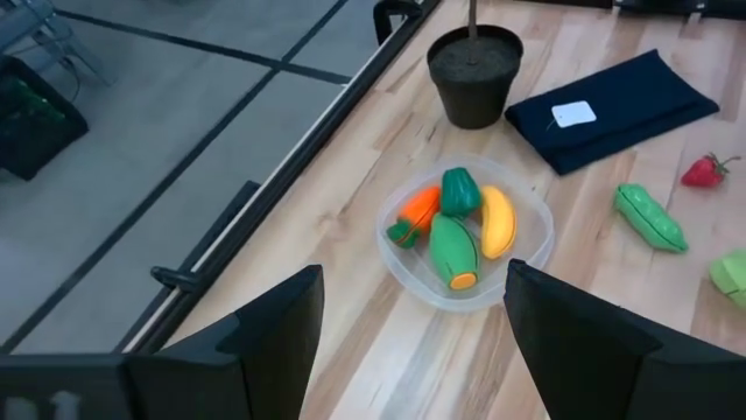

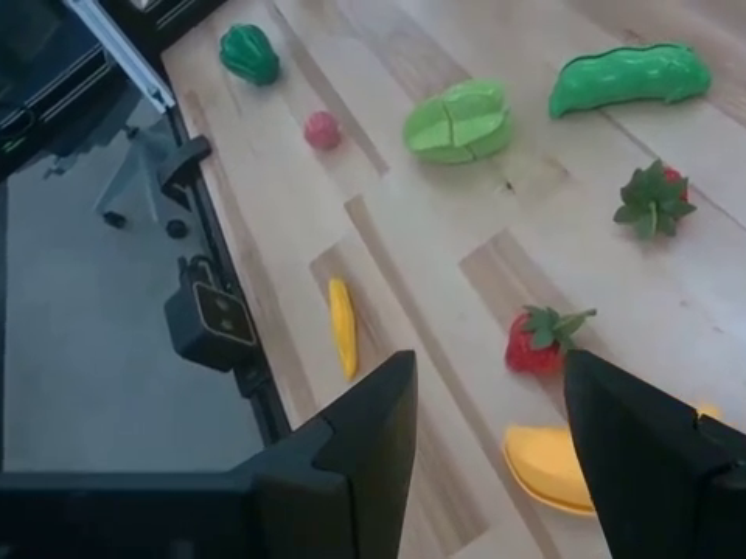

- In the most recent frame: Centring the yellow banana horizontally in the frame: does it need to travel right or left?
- Left.
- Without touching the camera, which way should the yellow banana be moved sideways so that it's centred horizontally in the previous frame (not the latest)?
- Left.
